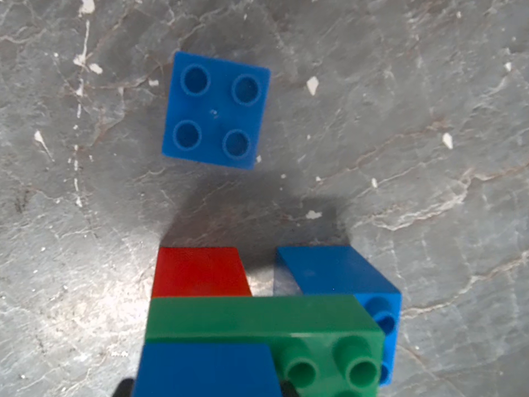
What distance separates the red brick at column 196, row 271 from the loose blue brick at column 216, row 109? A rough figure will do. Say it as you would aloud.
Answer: Two inches.
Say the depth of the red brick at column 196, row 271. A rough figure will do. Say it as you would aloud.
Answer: Five inches.
